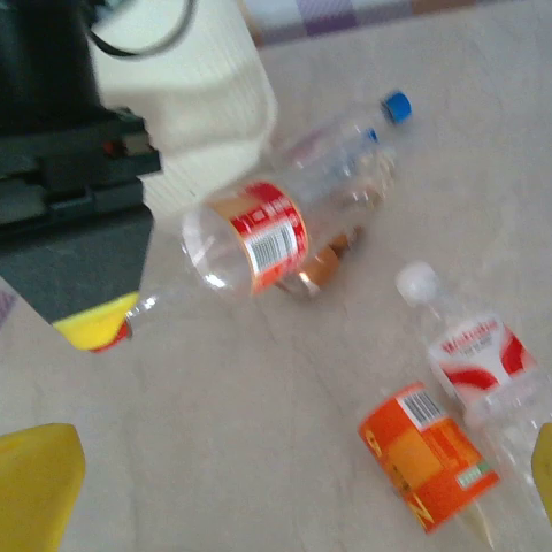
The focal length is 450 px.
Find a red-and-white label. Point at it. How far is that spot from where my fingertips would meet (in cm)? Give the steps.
Where the fingertips would meet: pixel (307, 448), depth ≈ 9.3 cm
Red-and-white label: pixel (480, 355), depth ≈ 29.0 cm
Ahead = object depth − fingertip depth = 29.0 − 9.3 = 19.7 cm
Right of the fingertips ≈ 11.3 cm
Down from the fingertips ≈ 1.5 cm
Total distance = √(ahead² + right² + down²) = √(19.7² + 11.3² + 1.5²) = 22.8 cm
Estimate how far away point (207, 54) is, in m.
0.395
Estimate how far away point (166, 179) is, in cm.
45.4
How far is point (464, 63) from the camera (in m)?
0.530
